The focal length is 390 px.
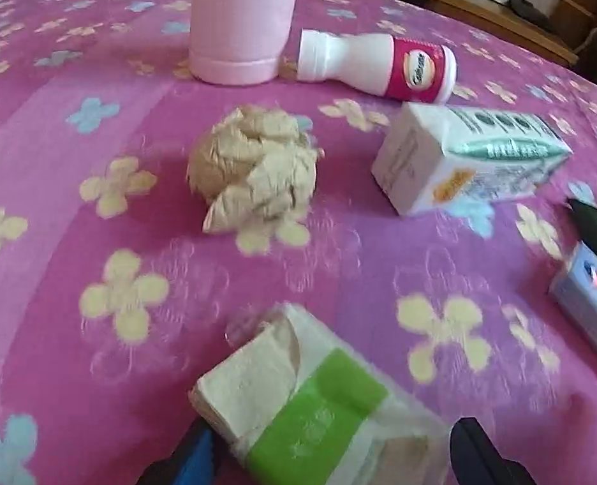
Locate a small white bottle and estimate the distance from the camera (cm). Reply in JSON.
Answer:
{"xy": [379, 66], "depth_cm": 24.1}

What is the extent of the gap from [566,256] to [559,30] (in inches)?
62.48

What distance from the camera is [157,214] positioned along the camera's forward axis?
0.557 ft

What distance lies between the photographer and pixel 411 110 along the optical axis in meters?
0.165

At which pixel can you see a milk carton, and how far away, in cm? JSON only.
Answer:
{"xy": [468, 159], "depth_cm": 16.1}

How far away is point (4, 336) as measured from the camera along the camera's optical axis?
12.2 centimetres

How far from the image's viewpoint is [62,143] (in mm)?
197

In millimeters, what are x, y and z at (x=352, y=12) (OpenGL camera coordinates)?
(58, 291, -426)

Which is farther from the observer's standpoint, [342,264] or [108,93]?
[108,93]

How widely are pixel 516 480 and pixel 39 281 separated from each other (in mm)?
181

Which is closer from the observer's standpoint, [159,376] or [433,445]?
[433,445]

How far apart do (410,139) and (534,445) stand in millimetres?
143

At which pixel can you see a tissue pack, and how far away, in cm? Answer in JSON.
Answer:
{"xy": [328, 433], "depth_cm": 10.0}

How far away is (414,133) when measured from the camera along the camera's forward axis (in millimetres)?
164

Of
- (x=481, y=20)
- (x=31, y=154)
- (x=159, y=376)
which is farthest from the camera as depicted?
(x=481, y=20)

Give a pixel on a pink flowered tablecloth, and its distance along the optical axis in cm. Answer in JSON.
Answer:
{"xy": [15, 331], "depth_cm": 12.4}

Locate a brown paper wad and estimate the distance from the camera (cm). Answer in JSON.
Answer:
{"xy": [257, 168], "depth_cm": 13.6}

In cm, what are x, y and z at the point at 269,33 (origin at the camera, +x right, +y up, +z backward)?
(-2.1, 13.7, -22.8)

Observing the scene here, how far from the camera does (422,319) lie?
6.03 inches

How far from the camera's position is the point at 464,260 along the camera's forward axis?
179 mm

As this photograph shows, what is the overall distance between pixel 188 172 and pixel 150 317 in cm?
6.0

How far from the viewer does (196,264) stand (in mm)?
155
